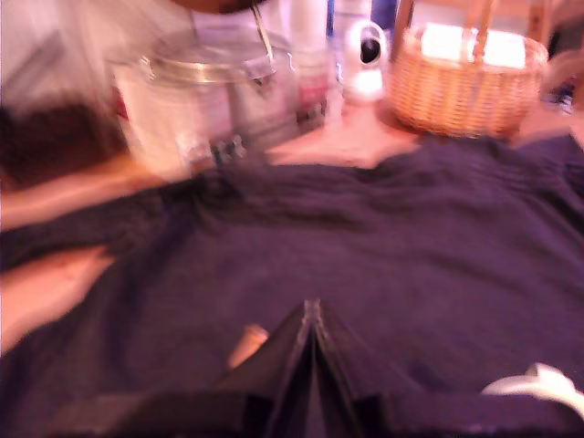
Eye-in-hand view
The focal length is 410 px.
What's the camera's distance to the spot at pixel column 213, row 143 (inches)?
Roughly 19.8 inches from the viewpoint.
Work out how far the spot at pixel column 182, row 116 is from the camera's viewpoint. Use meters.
0.466 meters.
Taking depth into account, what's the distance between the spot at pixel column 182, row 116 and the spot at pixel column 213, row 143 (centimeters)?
Around 5.2 centimeters, point to point.
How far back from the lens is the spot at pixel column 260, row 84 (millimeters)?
Roughly 527 millimeters.
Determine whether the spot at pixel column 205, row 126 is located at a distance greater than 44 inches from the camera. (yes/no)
no
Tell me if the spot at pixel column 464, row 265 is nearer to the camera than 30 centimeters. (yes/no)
no
